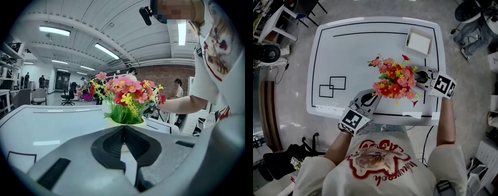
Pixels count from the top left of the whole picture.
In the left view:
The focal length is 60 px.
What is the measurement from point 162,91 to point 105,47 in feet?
9.981

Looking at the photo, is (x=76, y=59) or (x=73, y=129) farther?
(x=76, y=59)

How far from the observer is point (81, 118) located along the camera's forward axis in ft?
0.818

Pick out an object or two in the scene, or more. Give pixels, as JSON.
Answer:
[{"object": "pot", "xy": [110, 122]}]

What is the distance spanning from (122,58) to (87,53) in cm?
218.1

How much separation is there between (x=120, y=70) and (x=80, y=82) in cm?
409.3

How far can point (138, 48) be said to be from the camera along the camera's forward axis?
2045 mm

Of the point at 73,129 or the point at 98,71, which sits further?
the point at 98,71

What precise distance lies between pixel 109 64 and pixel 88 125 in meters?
4.269

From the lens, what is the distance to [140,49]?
2087mm

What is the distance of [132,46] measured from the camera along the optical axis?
1989 mm

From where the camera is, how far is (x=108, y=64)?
3.758 metres

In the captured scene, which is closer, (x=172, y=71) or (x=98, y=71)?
(x=172, y=71)

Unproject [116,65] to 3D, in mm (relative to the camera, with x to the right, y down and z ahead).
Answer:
(-419, -2056, 3564)

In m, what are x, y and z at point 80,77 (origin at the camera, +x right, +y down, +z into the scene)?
(-4.205, -1.881, 4.802)

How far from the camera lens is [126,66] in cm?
345.0

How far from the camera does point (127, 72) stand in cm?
285.0

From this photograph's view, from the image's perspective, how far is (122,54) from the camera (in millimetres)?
2421
